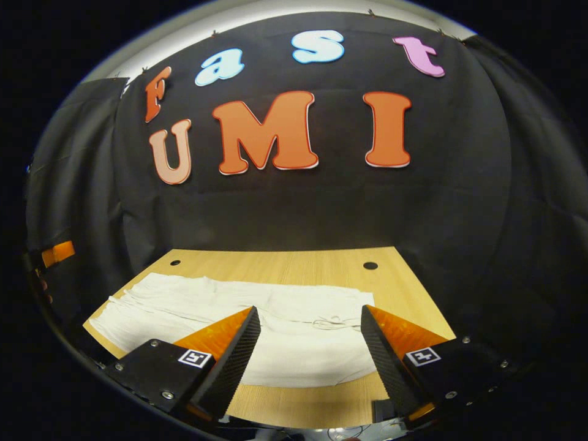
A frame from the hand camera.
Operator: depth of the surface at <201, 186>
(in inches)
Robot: Close to 28 inches.
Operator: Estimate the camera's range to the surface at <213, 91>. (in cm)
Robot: Estimated at 54 centimetres.
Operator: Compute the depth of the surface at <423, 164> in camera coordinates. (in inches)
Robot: The depth is 22 inches.
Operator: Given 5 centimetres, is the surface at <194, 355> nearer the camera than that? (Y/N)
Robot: N
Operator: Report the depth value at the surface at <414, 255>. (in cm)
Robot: Looks like 74 centimetres.
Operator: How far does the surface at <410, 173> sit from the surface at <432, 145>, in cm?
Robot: It comes to 15 centimetres.
